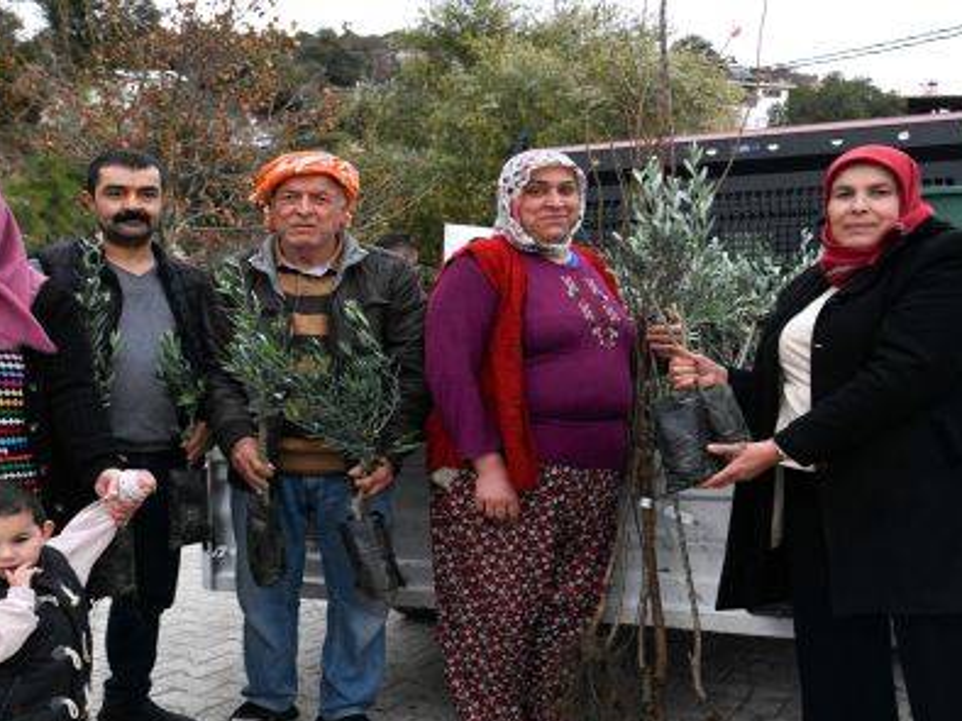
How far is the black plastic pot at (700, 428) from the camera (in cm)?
317.8
